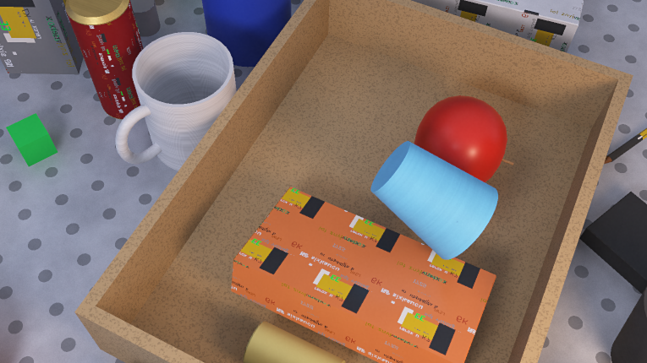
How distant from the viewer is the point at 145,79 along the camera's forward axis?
2.031 feet

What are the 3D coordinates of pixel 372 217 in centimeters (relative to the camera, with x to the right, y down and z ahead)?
(4.3, 3.2, 62.5)

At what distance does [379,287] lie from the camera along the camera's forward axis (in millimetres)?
531

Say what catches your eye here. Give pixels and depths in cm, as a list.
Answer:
- pencil [634, 141]: 67.1 cm
- box [364, 287]: 52.9 cm
- cube [32, 139]: 63.1 cm
- mug [178, 82]: 66.1 cm

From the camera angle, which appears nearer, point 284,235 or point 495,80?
point 284,235

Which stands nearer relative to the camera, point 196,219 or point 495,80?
point 196,219

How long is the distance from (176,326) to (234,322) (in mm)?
47

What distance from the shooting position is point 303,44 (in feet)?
2.25

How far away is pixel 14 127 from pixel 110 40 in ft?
0.43

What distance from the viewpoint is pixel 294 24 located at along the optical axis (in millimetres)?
652

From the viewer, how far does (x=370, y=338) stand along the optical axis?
51.5 cm

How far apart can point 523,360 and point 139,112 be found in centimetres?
35.1

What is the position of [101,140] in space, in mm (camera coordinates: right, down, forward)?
(-211, -39, 668)

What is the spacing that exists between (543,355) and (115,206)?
0.38 metres

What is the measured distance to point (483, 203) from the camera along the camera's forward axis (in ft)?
1.72

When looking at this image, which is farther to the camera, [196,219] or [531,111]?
[531,111]

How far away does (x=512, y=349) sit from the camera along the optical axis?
0.56 metres

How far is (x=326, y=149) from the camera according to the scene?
0.66m
